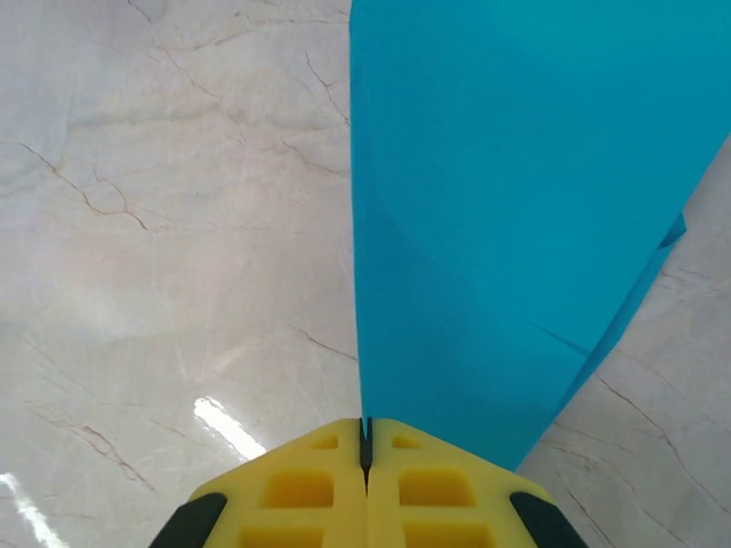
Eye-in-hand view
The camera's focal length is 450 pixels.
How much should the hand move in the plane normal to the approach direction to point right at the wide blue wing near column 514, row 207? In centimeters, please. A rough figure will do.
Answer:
right by 4 cm and up by 4 cm
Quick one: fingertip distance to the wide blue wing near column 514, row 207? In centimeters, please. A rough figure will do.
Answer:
7 cm
